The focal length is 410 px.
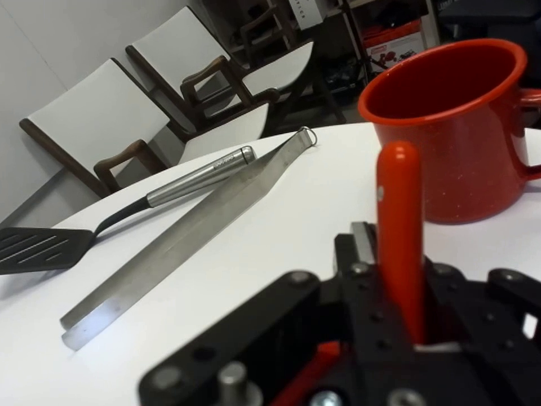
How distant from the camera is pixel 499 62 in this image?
8.94 inches

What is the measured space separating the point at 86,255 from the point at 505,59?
17.01 inches

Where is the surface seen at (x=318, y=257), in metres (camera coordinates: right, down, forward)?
(0.033, 0.037, 0.281)

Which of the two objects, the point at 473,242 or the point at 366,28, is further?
the point at 366,28

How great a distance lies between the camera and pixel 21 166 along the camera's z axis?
1403 mm

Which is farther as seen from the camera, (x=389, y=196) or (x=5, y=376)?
(x=5, y=376)

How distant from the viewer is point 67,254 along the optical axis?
1.529ft

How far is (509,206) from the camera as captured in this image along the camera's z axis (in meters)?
0.236

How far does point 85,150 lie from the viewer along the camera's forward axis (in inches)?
58.30

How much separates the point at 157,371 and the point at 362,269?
65 mm

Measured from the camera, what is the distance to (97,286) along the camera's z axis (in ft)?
1.297

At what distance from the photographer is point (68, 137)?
1449 mm

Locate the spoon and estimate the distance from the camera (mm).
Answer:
[399,225], 114 mm

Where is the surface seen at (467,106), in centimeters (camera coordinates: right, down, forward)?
(9.4, -4.6, 19.3)

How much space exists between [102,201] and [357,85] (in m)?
1.998

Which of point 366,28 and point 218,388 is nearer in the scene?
point 218,388

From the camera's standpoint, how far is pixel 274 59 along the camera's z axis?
2.164m

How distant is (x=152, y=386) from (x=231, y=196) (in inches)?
11.86
